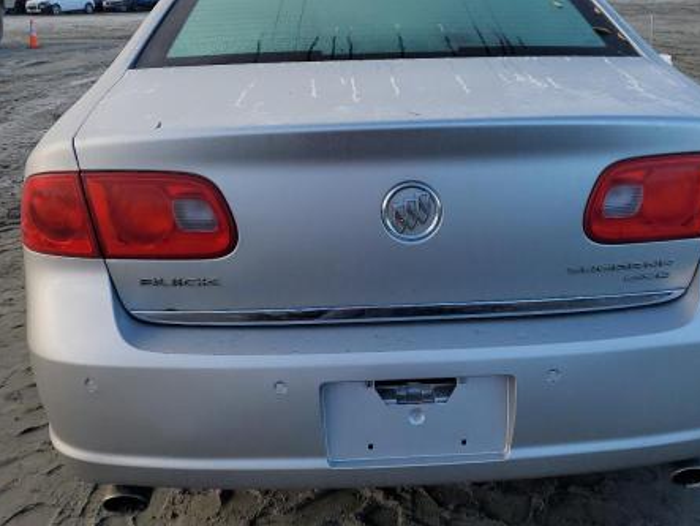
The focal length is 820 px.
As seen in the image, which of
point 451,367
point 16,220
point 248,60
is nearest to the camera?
point 451,367

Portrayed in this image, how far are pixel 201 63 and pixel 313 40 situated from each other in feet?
1.15

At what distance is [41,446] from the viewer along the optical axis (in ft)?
9.53

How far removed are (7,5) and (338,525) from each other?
76.9 ft

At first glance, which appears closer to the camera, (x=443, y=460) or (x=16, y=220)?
(x=443, y=460)

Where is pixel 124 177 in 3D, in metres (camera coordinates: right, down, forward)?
(-0.50, -0.19, 1.84)

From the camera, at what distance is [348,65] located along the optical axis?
229 centimetres

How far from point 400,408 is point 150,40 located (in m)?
1.46

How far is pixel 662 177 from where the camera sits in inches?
71.9

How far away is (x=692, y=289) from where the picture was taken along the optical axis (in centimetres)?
188

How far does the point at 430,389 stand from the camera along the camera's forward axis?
1.84m

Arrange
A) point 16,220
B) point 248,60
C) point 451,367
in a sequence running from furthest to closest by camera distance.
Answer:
point 16,220
point 248,60
point 451,367

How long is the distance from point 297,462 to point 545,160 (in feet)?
2.87

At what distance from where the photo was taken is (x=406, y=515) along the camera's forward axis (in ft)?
8.00

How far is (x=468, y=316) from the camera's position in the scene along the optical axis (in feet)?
6.08

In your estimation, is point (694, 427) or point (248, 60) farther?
point (248, 60)

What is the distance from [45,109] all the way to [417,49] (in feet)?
30.0

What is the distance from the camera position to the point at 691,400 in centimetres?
187

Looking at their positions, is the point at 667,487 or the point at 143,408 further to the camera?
the point at 667,487

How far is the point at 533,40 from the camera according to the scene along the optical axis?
8.08 feet

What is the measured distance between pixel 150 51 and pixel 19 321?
1.93m

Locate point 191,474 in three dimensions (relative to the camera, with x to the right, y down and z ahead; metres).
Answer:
(-0.36, 0.48, 1.92)

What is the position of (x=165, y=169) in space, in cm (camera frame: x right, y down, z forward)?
(-41, -21, 182)
